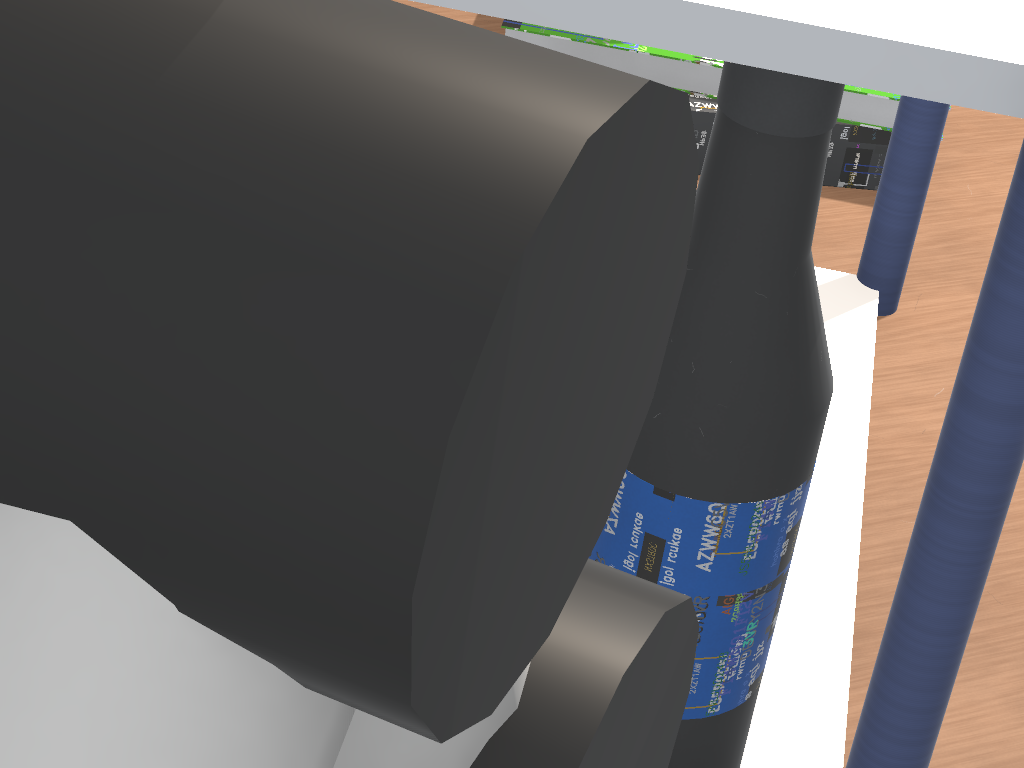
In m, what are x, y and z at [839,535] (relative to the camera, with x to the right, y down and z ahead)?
(0.113, 0.052, 0.772)

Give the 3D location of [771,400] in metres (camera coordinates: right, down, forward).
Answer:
(0.066, 0.004, 0.567)

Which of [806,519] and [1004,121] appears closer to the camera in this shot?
[806,519]

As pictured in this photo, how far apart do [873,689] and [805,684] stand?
0.15 m

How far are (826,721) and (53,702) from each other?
0.44 meters

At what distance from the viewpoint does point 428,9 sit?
112.4 centimetres

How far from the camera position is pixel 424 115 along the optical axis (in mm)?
262

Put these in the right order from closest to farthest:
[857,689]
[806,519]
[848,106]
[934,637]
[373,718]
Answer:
1. [373,718]
2. [934,637]
3. [857,689]
4. [806,519]
5. [848,106]

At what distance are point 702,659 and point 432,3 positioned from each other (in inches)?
8.49

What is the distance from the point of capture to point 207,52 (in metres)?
0.27

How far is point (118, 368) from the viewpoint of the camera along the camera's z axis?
261 mm

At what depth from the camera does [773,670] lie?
70.6 centimetres

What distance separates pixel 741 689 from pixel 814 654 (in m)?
0.10

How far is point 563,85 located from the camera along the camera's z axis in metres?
0.27

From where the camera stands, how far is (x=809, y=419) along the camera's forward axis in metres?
0.58

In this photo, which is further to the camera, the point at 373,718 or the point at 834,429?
the point at 834,429

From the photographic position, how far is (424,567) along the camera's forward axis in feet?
0.84
